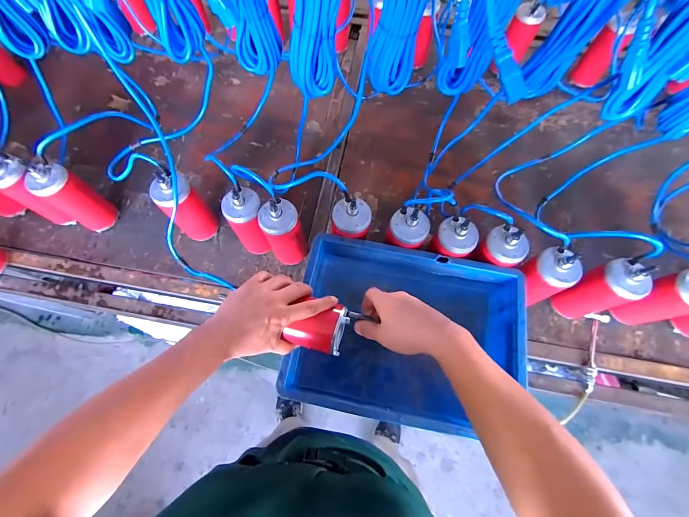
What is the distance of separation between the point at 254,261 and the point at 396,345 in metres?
0.436

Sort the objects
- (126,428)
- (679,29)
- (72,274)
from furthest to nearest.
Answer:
(72,274) > (679,29) > (126,428)

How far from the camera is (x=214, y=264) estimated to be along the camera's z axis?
0.714 meters

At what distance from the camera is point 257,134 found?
0.832 m

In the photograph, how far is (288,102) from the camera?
2.769ft

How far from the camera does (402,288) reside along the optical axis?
65.0cm

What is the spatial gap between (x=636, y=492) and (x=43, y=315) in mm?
2595

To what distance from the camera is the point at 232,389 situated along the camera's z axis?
133.6 cm

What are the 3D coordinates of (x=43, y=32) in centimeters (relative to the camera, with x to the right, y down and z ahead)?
(-51.6, -38.8, 52.5)

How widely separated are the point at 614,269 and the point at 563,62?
0.361 m

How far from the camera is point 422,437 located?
126.9 centimetres

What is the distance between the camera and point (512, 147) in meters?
0.851

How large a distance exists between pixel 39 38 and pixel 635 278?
43.44 inches

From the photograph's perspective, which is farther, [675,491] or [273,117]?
[675,491]

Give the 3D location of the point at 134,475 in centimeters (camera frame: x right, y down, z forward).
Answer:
(-80.9, 83.3, 117.7)

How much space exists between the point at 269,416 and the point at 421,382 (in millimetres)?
942

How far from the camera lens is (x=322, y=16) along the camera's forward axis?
15.95 inches

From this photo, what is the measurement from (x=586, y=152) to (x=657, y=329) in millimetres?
477

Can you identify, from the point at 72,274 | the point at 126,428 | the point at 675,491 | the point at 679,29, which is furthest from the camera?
the point at 675,491

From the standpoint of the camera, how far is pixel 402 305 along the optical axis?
413 millimetres

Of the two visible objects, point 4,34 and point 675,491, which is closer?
point 4,34

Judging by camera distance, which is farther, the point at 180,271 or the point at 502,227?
the point at 180,271

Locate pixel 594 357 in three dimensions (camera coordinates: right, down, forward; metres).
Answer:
(0.523, 0.207, 0.641)
